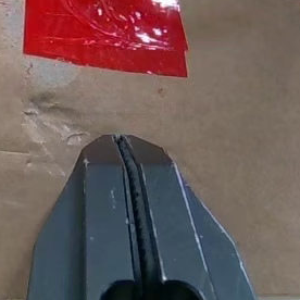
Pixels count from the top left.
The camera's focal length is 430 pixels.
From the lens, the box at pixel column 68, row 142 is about 4.1 in away.
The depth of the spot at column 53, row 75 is 4.3 in.
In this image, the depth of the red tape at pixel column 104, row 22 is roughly 4.7 in.
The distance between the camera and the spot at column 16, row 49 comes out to 4.2 in.
